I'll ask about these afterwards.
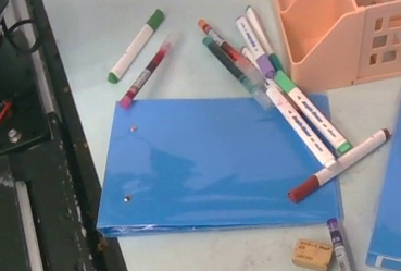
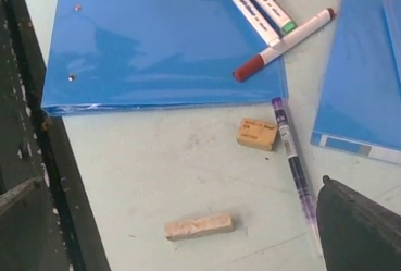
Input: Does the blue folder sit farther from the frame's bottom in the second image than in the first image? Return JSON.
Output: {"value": "yes"}
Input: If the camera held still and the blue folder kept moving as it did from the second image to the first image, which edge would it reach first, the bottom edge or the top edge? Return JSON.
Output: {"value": "the bottom edge"}
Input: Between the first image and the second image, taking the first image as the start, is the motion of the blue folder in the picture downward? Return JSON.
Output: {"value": "no"}
